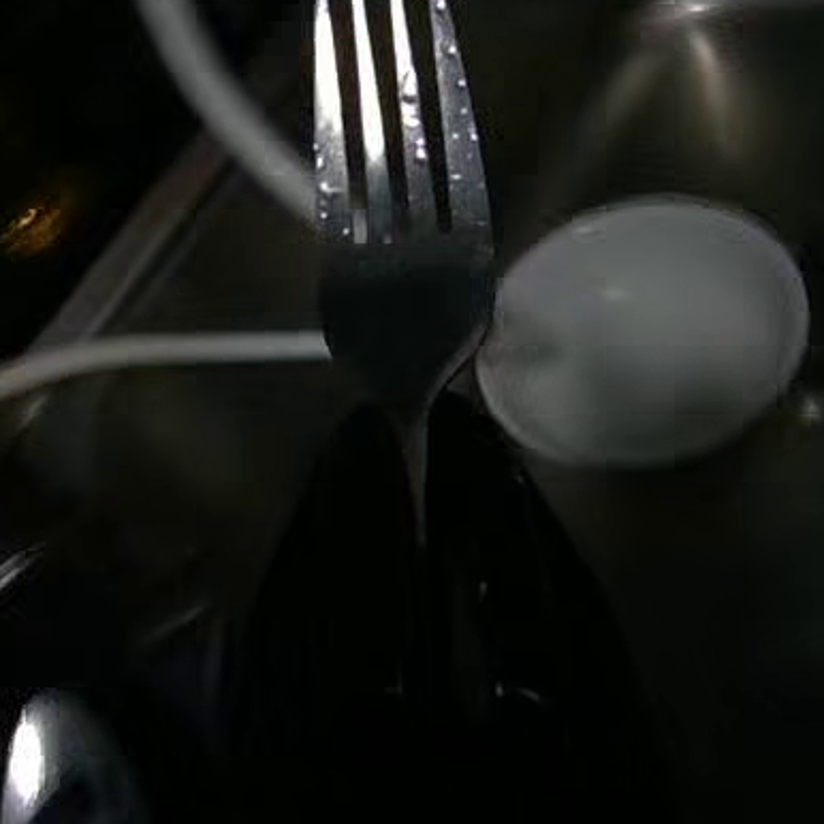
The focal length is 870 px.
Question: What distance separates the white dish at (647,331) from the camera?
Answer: 16.9 inches.

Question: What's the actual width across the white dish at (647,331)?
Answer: 6.1 inches.

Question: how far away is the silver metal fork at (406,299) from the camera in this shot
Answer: 4.3 inches.

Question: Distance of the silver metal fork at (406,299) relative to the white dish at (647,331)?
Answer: 13.8 inches.

